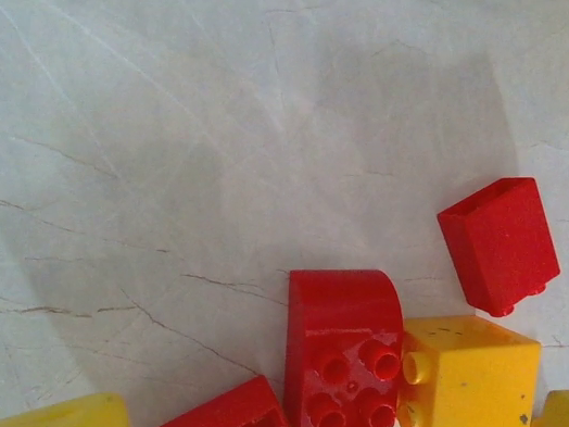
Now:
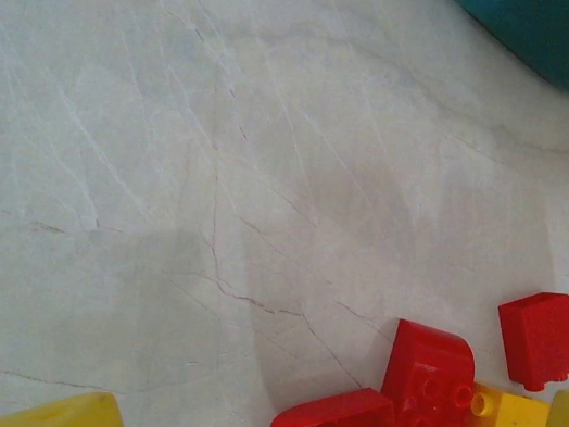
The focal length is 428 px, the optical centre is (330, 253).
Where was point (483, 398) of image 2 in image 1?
[416, 361]
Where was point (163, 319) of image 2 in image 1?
out of view
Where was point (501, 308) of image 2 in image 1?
[440, 216]
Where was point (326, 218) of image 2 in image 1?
[128, 159]
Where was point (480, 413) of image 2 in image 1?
[414, 381]
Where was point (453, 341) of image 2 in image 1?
[369, 286]
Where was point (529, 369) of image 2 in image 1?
[489, 292]
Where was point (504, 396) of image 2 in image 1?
[443, 355]
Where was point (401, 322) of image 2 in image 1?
[291, 275]
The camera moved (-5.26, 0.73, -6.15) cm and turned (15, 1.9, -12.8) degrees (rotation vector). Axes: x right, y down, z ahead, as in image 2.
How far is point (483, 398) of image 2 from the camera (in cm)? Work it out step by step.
Match in image 1: (416, 361)
Lens distortion: small
With the camera's turn undone = (416, 361) rotated by (-15, -1.9, 12.8) degrees = (368, 507)
Parallax in x = 368 − 483 = -115 px
Pixels from centre = 368 − 330 = 38 px
Depth = (focal length × move right − pixels from centre × move ahead) / parallax = (428 × (-5.26) − 38 × (-6.15)) / (-115) = (-2251.28 − (-233.7)) / (-115) = -2017.58 / (-115) = 17.5 cm
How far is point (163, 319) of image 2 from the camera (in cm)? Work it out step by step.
Match in image 1: out of view, so can't triangulate
Estimated depth ≈ 15.4 cm
